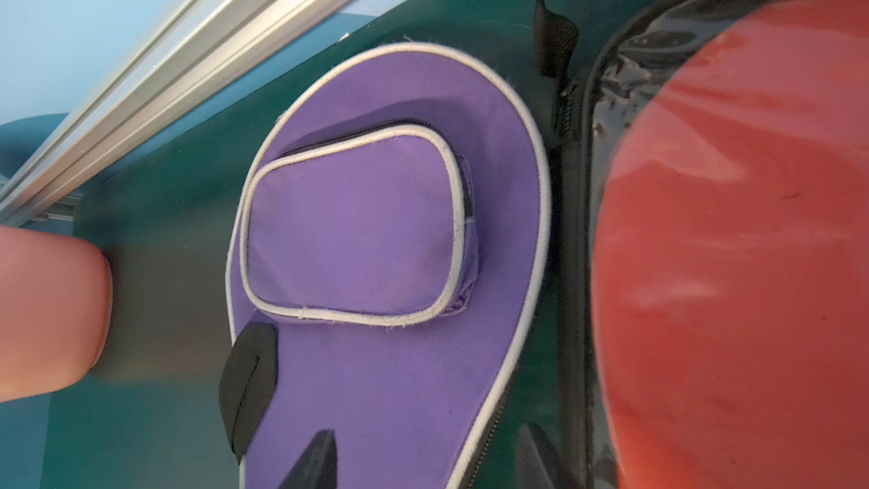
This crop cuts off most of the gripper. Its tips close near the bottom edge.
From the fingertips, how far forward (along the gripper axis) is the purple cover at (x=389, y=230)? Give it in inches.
3.7
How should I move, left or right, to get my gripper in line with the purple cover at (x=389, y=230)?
left
